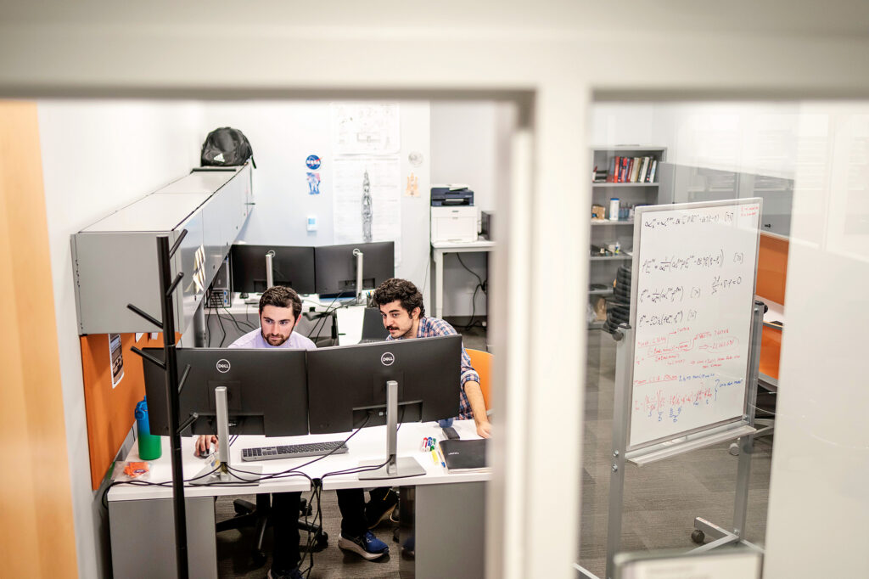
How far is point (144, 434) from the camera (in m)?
3.05
